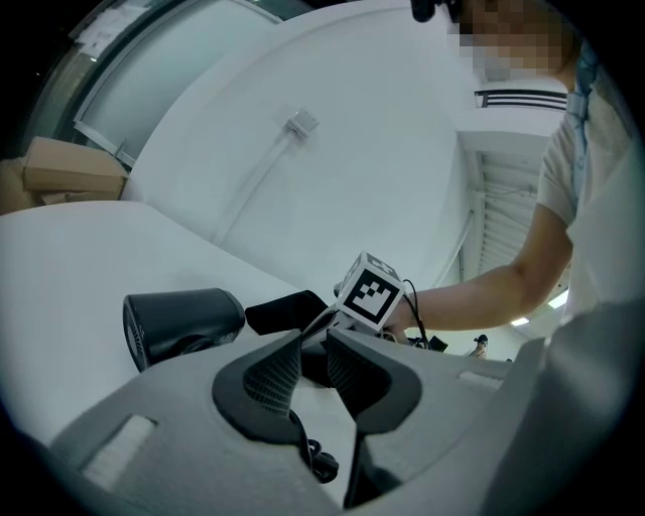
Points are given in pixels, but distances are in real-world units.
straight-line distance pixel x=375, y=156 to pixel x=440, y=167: 70.8 cm
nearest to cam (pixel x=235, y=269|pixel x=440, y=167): pixel x=235, y=269
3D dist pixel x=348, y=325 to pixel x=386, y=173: 73.8 cm
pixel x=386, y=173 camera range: 65.4 cm
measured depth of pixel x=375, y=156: 59.5 cm
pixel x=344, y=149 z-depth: 52.7 cm
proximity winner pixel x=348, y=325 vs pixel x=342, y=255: pixel x=348, y=325
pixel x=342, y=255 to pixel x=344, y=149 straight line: 45.6 cm
